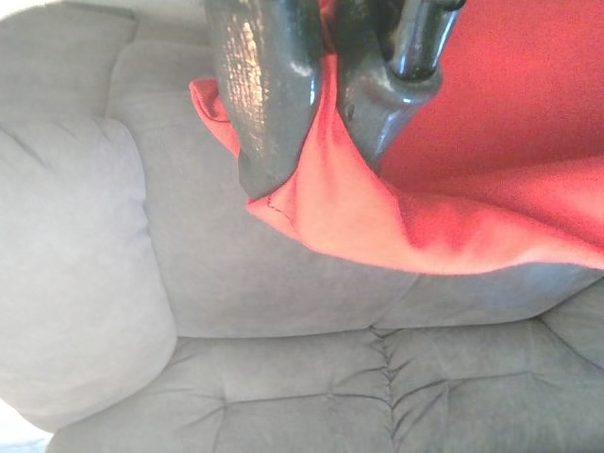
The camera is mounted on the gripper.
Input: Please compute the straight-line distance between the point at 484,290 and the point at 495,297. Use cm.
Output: 5.8
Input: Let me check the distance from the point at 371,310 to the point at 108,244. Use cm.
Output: 55.0
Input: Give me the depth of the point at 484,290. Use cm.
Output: 77.4
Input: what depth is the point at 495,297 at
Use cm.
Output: 80.8
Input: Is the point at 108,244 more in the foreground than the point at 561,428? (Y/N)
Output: Y
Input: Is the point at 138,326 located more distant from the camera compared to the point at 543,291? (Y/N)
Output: N
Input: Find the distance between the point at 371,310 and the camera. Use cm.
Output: 79.6
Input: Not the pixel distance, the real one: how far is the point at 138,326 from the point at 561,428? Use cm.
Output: 99.2
